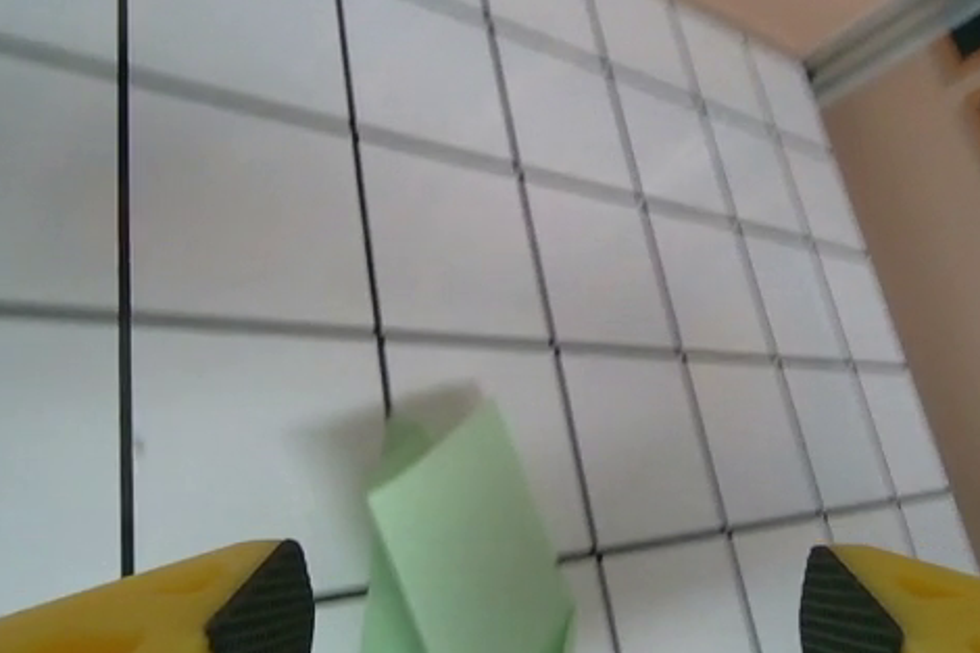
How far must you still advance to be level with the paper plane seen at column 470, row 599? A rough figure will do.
Only counting the approach direction, the paper plane seen at column 470, row 599 is forward of the fingertip plane by 16 centimeters.
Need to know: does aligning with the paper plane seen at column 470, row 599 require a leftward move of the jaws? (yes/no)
yes
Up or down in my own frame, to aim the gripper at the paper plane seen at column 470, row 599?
For pointing at the paper plane seen at column 470, row 599, the required vertical shift in the gripper frame is down.
